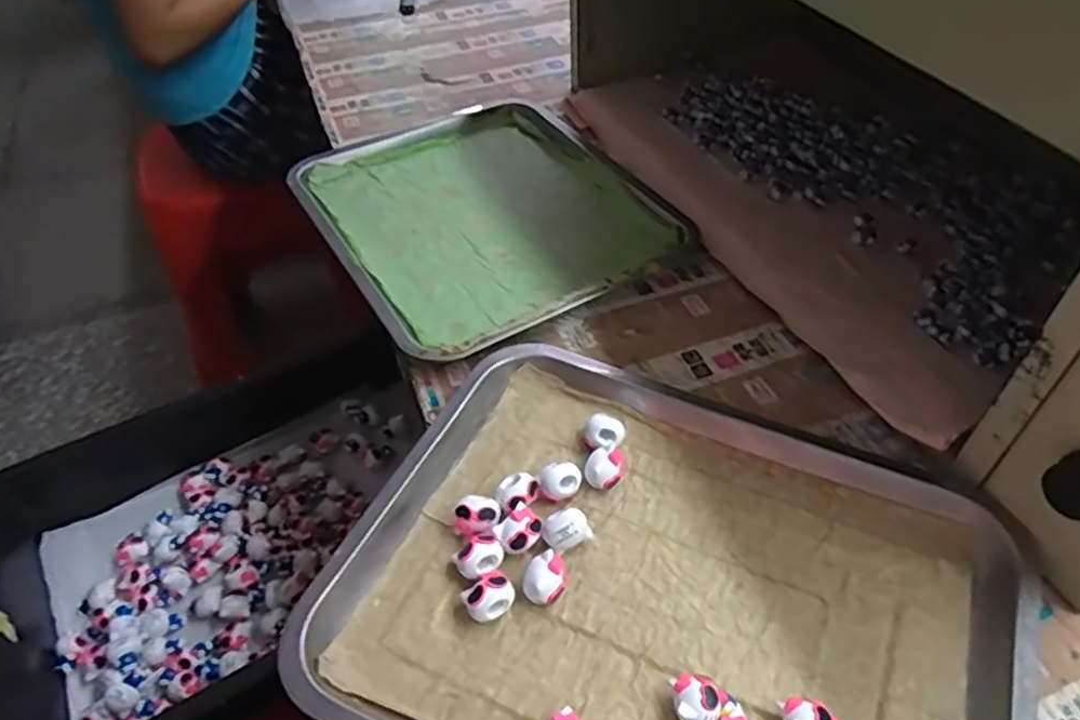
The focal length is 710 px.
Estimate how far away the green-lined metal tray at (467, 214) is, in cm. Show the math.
Edge pixels: (376, 315), (653, 191)
True size ≈ 26.6 cm
Size in the image = √((653 − 376)² + (315 − 191)²) = 303 px
Distance = focal length × true size ÷ size in the image = 710 × 26.6 ÷ 303 = 62.3 cm
